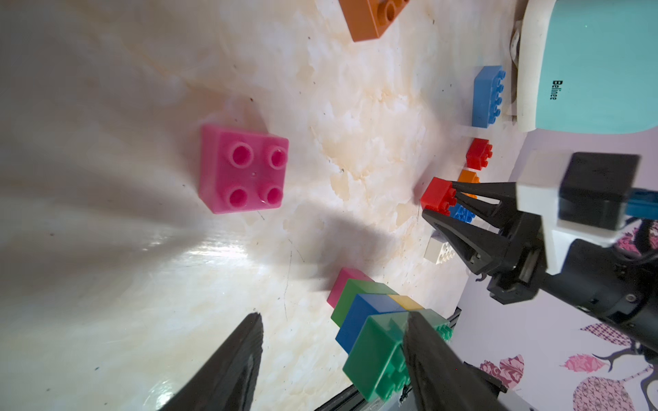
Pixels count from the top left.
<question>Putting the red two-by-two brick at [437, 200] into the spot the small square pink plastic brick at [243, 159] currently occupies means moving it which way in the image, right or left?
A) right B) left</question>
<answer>B) left</answer>
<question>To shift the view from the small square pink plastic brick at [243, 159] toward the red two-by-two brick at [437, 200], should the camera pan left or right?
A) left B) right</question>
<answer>B) right</answer>
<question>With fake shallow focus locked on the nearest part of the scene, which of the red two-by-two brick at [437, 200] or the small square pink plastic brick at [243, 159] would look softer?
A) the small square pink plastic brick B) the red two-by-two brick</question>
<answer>B) the red two-by-two brick</answer>
